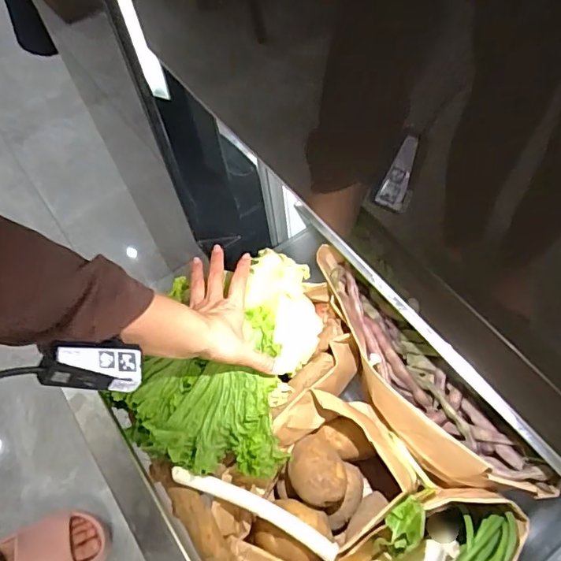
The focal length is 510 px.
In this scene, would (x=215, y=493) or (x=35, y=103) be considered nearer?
(x=215, y=493)

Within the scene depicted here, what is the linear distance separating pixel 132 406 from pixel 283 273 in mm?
219

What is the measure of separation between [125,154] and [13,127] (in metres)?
0.478

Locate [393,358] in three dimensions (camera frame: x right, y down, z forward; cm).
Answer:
(13.6, 9.3, 61.0)

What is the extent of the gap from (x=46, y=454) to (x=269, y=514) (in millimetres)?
694

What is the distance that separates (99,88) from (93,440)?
4.466 ft

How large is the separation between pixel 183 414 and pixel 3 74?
5.837ft

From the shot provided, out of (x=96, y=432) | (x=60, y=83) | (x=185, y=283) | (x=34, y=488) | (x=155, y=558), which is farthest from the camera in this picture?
(x=60, y=83)

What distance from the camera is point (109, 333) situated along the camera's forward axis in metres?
0.378

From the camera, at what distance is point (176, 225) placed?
1365 mm

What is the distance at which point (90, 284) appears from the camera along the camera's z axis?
36.4 centimetres

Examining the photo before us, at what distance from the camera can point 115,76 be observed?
153.6cm

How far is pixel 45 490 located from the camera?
1.006 m

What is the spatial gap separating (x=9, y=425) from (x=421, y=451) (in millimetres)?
913

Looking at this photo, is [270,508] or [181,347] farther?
[270,508]

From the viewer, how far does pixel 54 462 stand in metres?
1.028

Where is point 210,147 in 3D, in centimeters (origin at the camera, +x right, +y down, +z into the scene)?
(-7.5, -14.3, 54.7)

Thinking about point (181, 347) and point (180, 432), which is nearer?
point (181, 347)

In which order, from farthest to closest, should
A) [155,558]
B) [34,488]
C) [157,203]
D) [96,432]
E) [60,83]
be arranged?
1. [60,83]
2. [157,203]
3. [34,488]
4. [96,432]
5. [155,558]

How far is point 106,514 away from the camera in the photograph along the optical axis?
3.171ft

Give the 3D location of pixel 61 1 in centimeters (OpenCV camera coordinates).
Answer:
(-71.0, -90.4, 163.9)

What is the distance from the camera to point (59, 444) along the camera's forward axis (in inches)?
41.18

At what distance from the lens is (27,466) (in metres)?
1.030
